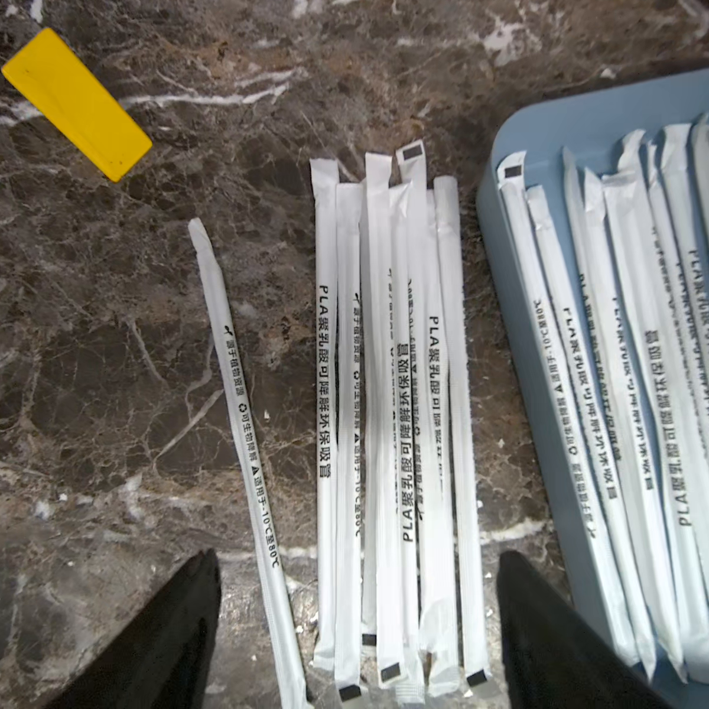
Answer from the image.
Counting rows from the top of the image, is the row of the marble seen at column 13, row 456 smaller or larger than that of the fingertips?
Smaller.
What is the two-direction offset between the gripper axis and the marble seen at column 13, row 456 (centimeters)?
Left by 16.5 centimeters, down by 4.6 centimeters.
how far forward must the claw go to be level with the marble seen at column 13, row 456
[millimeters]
89 millimeters.
